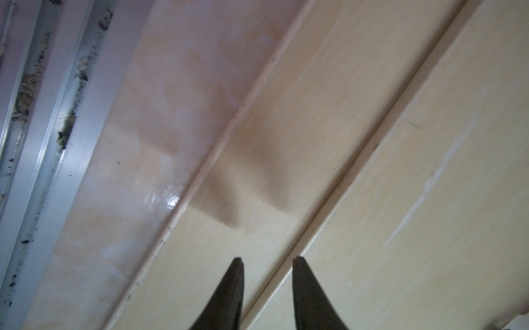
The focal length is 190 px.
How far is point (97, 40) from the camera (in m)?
0.099
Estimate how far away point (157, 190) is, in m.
0.108
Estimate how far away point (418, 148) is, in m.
0.112
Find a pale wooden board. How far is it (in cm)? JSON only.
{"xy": [339, 72], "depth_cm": 10.0}
